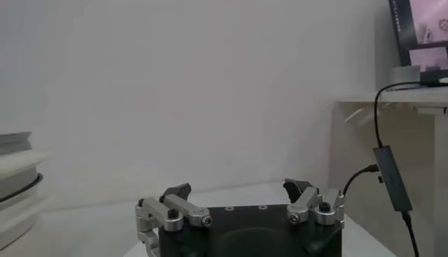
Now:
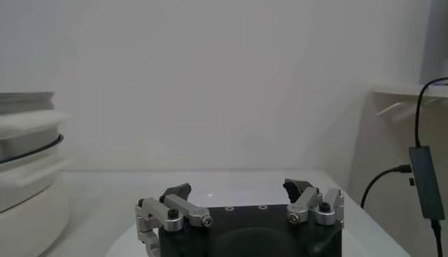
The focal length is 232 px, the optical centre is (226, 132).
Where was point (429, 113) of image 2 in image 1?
[386, 116]
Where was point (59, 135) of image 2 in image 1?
[38, 175]
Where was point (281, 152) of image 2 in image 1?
[262, 166]
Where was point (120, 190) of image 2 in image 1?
[104, 224]
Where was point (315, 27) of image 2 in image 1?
[278, 48]
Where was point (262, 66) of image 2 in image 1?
[234, 87]
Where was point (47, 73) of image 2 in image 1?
[17, 112]
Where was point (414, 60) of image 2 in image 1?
[367, 70]
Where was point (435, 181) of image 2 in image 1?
[399, 176]
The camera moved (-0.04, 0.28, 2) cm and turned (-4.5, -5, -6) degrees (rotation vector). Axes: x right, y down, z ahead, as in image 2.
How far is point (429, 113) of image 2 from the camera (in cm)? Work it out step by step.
Same point in image 1: (386, 116)
Lens distortion: small
Corrected for the turn = (386, 116) rotated by (4.5, 5, 6) degrees = (421, 115)
Shift in x = 421 − 429 = -8 px, too small to triangulate
Depth by eye ≈ 48.0 cm
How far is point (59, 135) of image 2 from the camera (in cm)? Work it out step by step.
Same point in image 1: (38, 175)
Lens distortion: small
Corrected for the turn = (38, 175) rotated by (4.5, 5, 6) degrees = (68, 137)
Shift in x = 68 − 59 = 9 px, too small to triangulate
Depth by eye ≈ 36.8 cm
